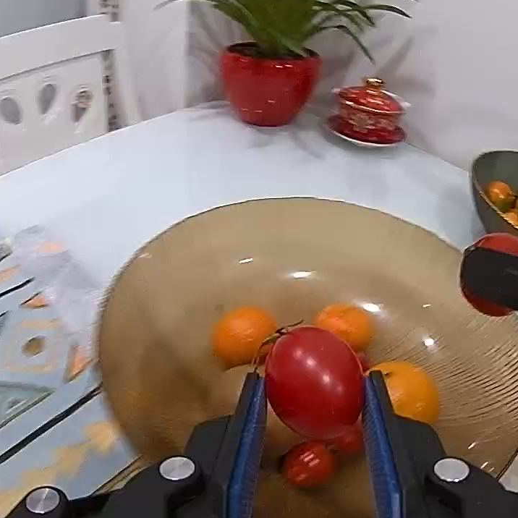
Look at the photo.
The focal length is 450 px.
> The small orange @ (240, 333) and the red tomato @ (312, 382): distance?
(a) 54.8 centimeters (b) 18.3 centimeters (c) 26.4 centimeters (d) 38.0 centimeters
(b) 18.3 centimeters
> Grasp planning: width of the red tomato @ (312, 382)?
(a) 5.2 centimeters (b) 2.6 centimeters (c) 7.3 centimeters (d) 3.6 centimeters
(b) 2.6 centimeters
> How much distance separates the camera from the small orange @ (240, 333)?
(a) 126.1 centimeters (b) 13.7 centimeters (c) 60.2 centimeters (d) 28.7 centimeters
(d) 28.7 centimeters
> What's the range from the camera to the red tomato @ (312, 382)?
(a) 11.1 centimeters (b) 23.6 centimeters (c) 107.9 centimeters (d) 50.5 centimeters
(a) 11.1 centimeters
